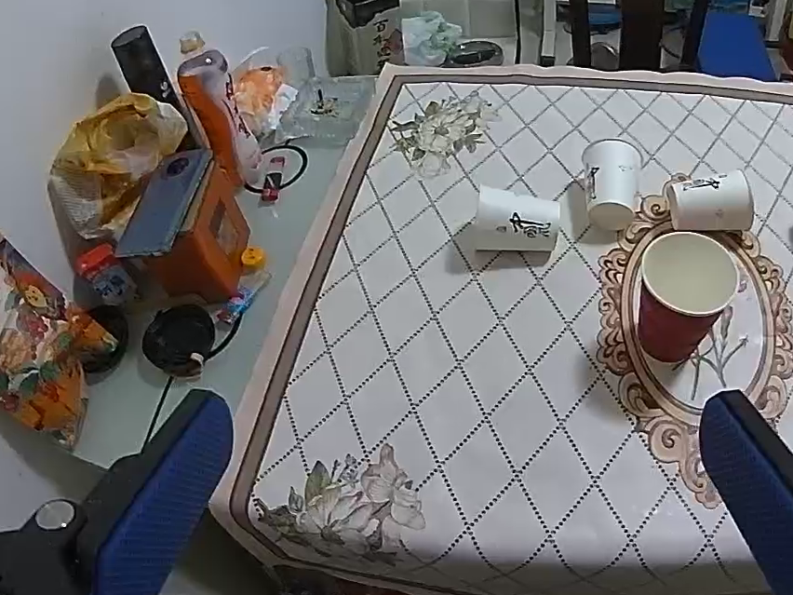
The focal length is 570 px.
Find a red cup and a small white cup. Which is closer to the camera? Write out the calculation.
Red cup: at (688, 273), depth ≈ 47.0 cm
Small white cup: at (610, 160), depth ≈ 64.0 cm
Depths: 47.0 < 64.0
Closer: red cup
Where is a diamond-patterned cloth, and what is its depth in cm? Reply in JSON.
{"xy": [439, 433], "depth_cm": 50.5}
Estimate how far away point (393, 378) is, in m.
0.548
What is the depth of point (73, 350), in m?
0.525
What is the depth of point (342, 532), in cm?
44.5
